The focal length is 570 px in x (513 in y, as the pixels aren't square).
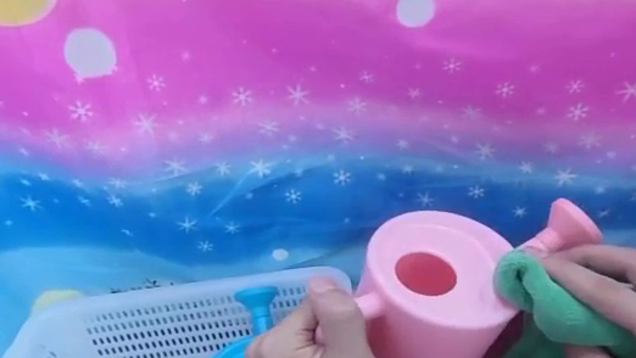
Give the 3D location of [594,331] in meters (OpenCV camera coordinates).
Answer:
(0.141, 0.085, 0.271)

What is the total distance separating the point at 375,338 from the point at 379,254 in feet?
0.183

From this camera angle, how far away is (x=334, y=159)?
56.2 centimetres

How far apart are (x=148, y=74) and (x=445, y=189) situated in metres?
0.282

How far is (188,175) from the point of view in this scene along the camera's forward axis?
538 mm

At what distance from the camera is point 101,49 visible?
1.575 ft

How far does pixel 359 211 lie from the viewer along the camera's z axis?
0.592 m

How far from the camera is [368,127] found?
53.1 centimetres

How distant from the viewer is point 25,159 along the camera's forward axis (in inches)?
21.33

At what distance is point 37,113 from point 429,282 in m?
0.346

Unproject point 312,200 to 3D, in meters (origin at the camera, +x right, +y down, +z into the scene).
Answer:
(-0.005, 0.024, 0.581)

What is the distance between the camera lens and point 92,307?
2.072ft

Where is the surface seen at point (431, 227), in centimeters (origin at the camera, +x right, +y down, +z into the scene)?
(6.7, 3.1, 33.0)

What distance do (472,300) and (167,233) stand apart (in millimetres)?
362

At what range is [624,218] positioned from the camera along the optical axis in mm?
551

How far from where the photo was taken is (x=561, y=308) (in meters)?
0.268
